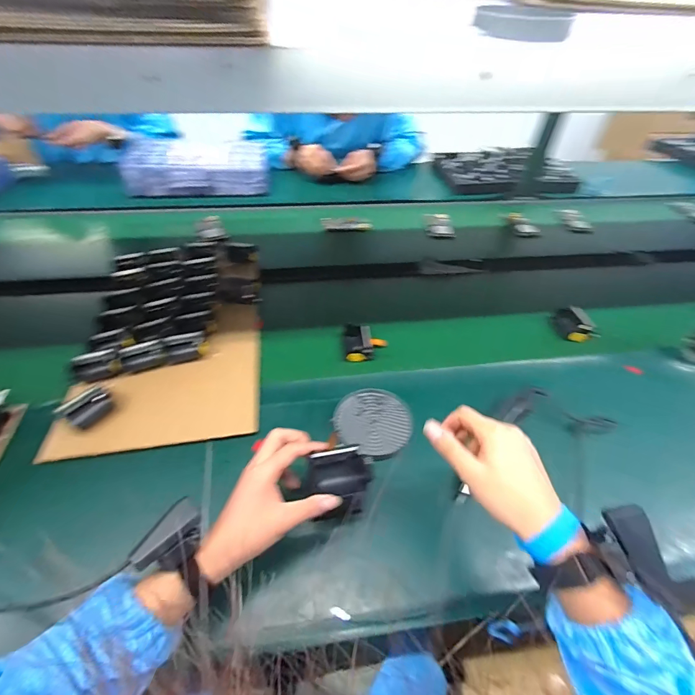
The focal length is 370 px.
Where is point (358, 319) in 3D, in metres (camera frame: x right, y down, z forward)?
(0.030, -0.079, 1.024)

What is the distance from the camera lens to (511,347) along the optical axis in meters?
0.784

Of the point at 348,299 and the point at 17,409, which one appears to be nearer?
the point at 17,409

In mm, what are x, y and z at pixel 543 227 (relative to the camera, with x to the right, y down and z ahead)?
(574, -351, 1081)

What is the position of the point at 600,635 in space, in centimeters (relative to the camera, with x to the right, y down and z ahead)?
(20.8, 23.6, 30.2)

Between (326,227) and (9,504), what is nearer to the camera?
(9,504)

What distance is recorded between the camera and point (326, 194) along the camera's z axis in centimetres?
118.8

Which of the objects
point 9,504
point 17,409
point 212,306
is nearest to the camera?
point 9,504

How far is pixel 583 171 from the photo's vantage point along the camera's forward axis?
1.219 metres

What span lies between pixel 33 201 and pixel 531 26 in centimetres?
173.7

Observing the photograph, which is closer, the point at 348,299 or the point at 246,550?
the point at 246,550

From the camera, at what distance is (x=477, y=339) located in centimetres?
80.8

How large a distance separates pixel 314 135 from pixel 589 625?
4.545 ft

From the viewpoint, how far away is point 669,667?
28.2 cm

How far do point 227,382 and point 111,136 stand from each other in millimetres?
1053

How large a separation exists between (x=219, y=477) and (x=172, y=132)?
50.04 inches

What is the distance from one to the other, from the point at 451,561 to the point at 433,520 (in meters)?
0.052

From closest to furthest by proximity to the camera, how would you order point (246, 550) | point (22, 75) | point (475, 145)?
point (246, 550), point (22, 75), point (475, 145)

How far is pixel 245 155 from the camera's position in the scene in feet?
4.014

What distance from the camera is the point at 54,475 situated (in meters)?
0.529

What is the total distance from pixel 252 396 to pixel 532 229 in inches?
36.59

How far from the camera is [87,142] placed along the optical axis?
1.129 m

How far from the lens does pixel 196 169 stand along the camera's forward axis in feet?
3.488
